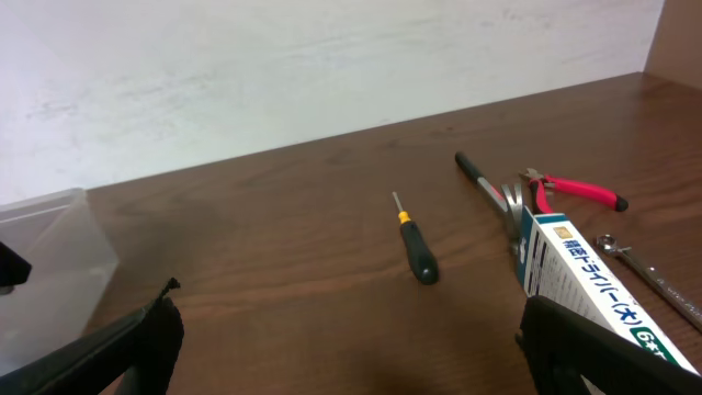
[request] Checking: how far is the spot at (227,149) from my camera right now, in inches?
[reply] 24.2
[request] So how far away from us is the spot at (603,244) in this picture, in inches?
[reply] 12.0
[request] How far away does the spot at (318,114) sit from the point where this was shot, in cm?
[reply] 59.7
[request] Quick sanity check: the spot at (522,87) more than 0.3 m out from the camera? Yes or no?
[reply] Yes
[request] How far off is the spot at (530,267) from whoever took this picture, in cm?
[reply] 26.6
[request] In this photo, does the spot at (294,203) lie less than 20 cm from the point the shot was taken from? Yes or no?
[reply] No
